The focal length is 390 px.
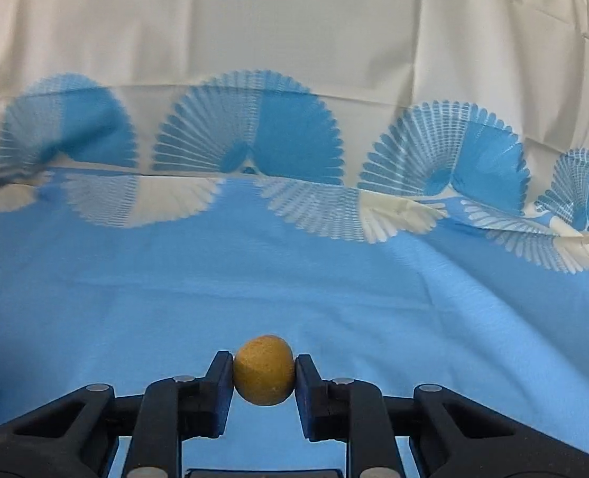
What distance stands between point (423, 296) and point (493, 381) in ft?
0.372

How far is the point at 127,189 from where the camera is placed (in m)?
0.494

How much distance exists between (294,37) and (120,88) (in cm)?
24.5

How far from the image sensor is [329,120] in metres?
0.513

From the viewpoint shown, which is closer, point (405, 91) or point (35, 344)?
point (35, 344)

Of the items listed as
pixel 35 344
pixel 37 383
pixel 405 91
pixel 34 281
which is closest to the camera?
pixel 37 383

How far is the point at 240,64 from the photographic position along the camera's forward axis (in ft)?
1.591

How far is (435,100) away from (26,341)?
1.823ft

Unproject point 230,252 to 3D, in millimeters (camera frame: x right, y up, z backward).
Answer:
(-67, -14, -413)

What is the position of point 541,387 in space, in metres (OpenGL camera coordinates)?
(0.211, -0.119, -0.269)

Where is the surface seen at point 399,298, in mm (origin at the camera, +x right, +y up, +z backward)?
(102, -56, -369)

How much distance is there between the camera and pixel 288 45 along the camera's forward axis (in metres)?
0.478

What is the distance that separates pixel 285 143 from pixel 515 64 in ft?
1.160

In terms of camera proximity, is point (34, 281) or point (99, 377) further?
point (34, 281)

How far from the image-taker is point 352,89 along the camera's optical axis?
1.636 ft

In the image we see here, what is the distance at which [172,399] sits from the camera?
0.081 metres

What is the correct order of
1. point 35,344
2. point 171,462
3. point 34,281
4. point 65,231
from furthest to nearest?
point 65,231 → point 34,281 → point 35,344 → point 171,462

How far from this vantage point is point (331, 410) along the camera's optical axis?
0.090 m

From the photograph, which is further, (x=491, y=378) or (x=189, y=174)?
(x=189, y=174)

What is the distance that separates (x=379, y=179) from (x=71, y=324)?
0.419 metres

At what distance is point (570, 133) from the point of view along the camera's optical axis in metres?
0.499

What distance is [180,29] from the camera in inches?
18.25

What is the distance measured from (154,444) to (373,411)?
0.047 metres
